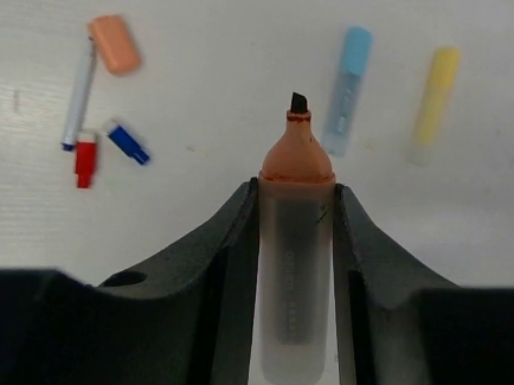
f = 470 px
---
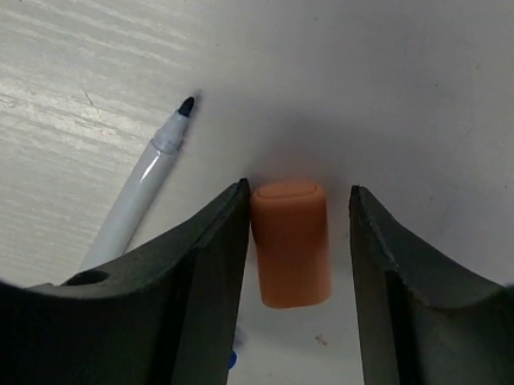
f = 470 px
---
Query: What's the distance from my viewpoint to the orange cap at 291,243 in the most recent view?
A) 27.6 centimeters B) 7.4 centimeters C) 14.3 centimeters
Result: C)
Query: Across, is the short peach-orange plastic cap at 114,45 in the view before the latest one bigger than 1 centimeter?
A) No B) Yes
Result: B)
